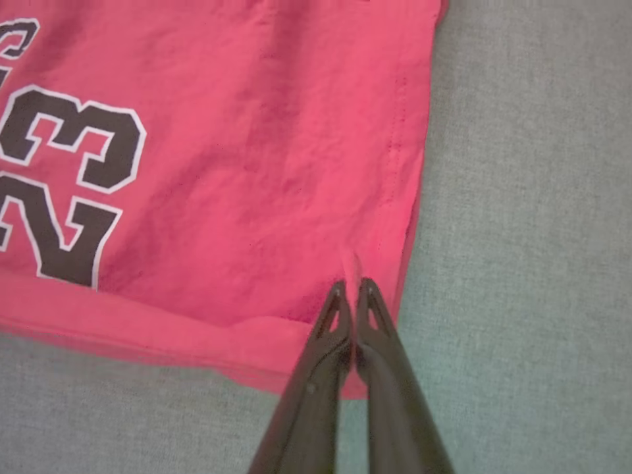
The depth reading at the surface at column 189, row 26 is 17.7 centimeters.
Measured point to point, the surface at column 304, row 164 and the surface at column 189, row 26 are 9.3 centimeters apart.
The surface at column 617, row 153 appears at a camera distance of 16.1 centimeters.
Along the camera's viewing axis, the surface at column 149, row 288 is 16.1 centimeters out.
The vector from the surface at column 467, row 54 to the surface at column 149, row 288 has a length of 20.5 centimeters.
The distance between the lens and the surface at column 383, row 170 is 15.7 centimeters.
